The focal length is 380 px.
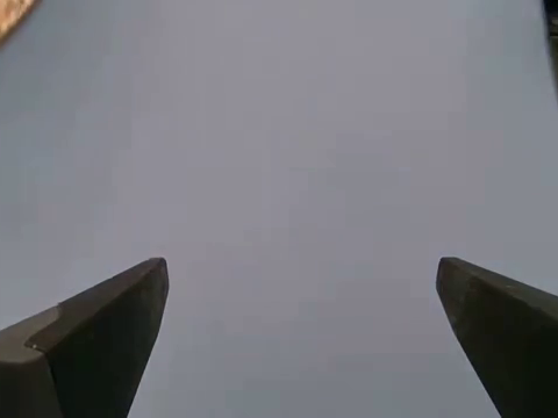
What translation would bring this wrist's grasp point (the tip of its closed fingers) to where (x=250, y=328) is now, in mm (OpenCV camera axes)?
(-20, 38, 73)

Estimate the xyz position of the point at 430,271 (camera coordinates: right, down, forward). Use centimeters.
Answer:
(7.7, 3.2, 19.4)

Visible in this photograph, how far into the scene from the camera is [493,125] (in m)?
0.228

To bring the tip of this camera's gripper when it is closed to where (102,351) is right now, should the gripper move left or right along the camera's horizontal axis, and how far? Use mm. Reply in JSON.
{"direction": "left", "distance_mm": 41}

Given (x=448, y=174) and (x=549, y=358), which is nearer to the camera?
(x=549, y=358)

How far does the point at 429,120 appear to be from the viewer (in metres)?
0.229

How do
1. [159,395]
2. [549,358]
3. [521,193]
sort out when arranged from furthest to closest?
[521,193] > [159,395] > [549,358]

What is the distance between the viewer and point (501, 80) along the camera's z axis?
0.241 meters

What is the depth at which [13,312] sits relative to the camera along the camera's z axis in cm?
18.3

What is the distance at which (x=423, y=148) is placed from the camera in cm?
22.2

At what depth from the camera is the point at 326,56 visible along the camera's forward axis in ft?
0.812

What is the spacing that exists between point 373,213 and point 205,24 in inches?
6.79

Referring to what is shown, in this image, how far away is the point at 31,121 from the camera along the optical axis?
0.228 meters

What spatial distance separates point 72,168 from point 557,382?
0.232m

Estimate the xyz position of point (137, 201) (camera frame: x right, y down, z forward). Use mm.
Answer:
(-79, -4, 207)

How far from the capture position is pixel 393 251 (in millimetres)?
198

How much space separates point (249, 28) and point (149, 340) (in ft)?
0.740

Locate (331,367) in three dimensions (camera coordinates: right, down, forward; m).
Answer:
(0.024, 0.074, 0.176)

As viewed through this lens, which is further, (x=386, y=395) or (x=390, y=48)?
(x=390, y=48)

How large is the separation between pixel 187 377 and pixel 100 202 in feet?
0.348

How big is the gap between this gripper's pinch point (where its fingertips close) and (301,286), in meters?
0.084

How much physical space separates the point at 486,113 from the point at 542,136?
3.4 cm

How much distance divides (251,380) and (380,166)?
13.3 centimetres

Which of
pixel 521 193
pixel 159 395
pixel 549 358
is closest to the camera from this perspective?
pixel 549 358

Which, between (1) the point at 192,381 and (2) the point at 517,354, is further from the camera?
(1) the point at 192,381

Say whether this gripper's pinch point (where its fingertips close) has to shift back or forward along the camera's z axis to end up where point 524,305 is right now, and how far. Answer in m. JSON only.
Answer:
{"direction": "back", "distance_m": 0.034}

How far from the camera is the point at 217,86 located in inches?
9.37
